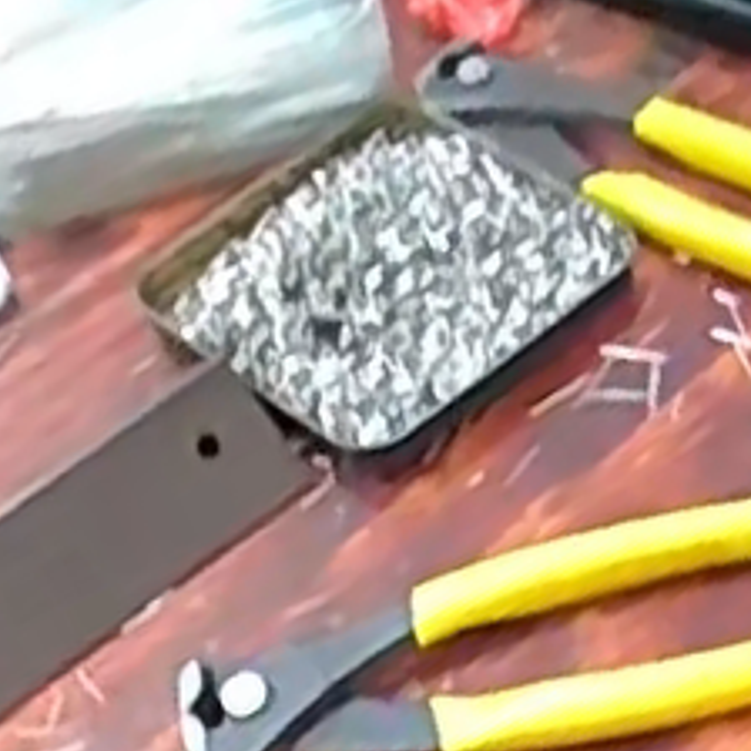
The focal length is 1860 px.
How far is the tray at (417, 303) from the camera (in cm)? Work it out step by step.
Edge pixels: (256, 398), (542, 168)
True size ≈ 9.2 cm
Apparent size = √((542 − 256)² + (398 − 168)²) = 367 px
Depth = focal length × true size ÷ apparent size = 1860 × 9.2 ÷ 367 = 46.6 cm
